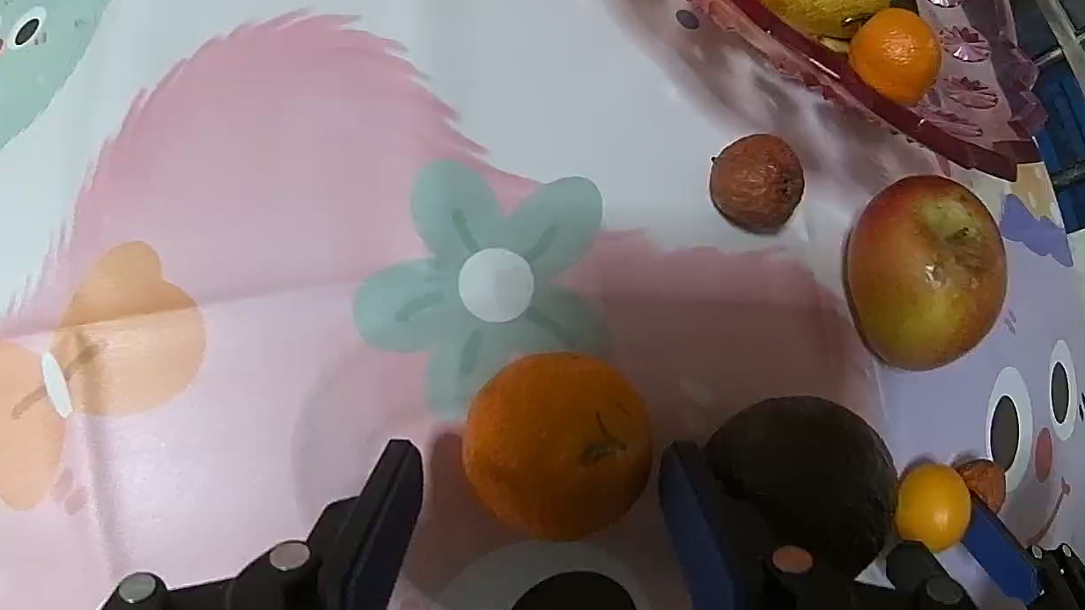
Prompt: Relative to the photo, should the large orange at (557, 445) be pushed down or up so it arrives at the cartoon-print cloth at (256, 144)?
Response: up

Prompt: Versus the cartoon-print cloth at (256, 144), is the large orange at (557, 445) further right or further left in the image?
Response: right

Prompt: Is the large orange at (557, 445) narrow enough to fit between the fingers when they open to 9 cm? Write 1 for yes and 0 for no.
Response: 1

Prompt: Is the dark avocado to the right of the cartoon-print cloth at (256, 144) or to the left of it, in the image?
Response: right

Prompt: To reach the dark avocado, which vertical direction in the picture must the cartoon-print cloth at (256, 144) travel?
Response: down

